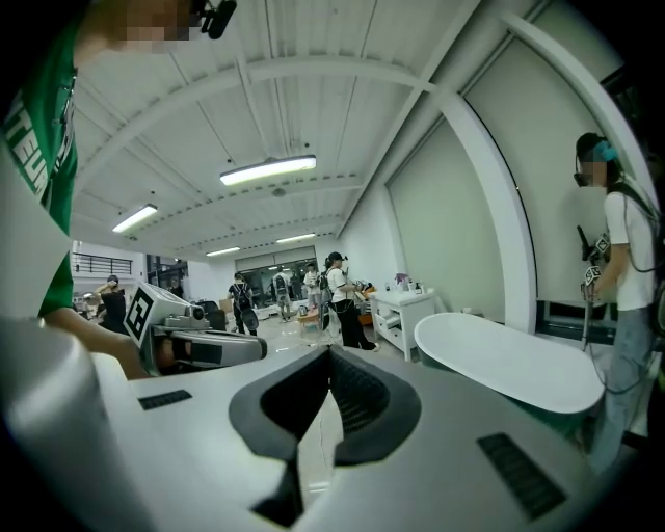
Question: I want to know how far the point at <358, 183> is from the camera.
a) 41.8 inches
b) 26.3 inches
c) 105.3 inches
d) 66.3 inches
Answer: c

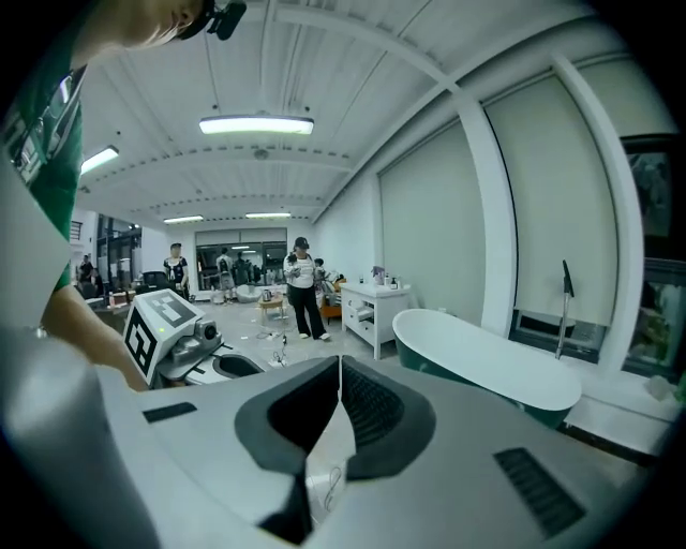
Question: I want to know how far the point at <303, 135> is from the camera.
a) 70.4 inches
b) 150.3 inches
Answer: a

